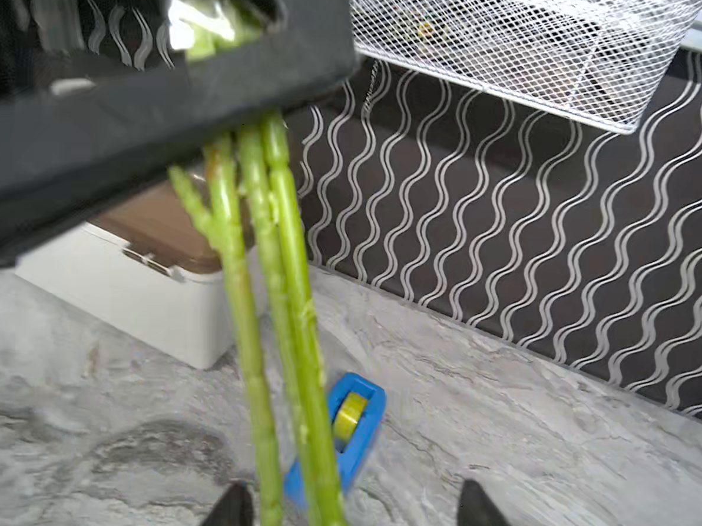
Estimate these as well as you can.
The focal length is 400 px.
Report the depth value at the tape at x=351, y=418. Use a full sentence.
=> The range from the camera to the tape at x=351, y=418 is 36.0 cm.
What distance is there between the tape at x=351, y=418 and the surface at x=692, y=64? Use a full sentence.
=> distance from the tape at x=351, y=418 to the surface at x=692, y=64 is roughly 51.6 cm
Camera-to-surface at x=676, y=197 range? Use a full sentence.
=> From the viewpoint of this photo, the surface at x=676, y=197 is 49.5 cm away.
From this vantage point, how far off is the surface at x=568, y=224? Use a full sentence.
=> Looking through the camera, the surface at x=568, y=224 is about 54.2 cm away.
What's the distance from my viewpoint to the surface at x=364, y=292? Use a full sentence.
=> In camera coordinates, the surface at x=364, y=292 has a depth of 61.6 cm.
